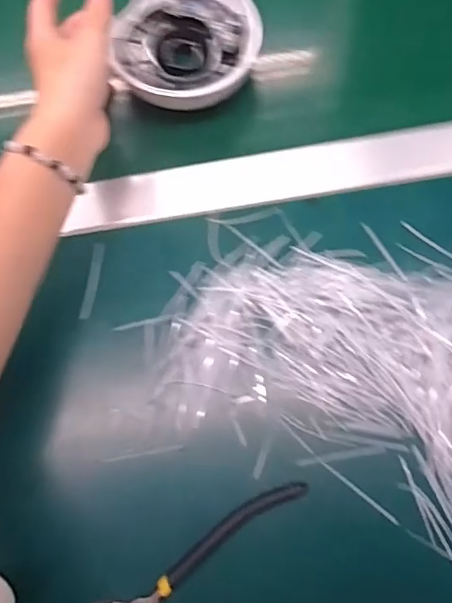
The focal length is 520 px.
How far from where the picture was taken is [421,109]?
65.8cm

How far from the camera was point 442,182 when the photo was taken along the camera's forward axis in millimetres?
396

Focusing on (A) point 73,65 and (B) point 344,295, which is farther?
(B) point 344,295

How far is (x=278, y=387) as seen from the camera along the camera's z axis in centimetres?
35.0

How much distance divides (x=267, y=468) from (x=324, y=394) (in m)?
0.061

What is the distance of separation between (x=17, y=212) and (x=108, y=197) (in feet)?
0.473

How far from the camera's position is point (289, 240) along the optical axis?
379 mm

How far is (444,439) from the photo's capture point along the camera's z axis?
0.336 m

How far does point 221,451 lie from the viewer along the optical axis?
346 mm

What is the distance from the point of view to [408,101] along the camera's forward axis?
672 mm

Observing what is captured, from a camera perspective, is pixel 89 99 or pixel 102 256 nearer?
pixel 89 99

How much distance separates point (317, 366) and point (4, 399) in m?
0.214

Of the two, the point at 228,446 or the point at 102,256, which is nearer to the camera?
the point at 228,446

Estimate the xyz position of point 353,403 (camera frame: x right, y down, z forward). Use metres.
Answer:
(0.086, 0.068, 0.346)

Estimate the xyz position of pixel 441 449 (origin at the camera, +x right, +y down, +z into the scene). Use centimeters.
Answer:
(14.0, 9.6, 33.4)

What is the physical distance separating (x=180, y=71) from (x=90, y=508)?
1.069 ft

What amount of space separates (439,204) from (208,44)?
22.2 cm

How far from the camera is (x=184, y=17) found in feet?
1.399

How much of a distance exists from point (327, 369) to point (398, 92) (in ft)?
1.597

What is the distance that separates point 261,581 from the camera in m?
0.382

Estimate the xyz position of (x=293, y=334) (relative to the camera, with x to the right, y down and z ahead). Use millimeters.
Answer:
(47, 23, 359)
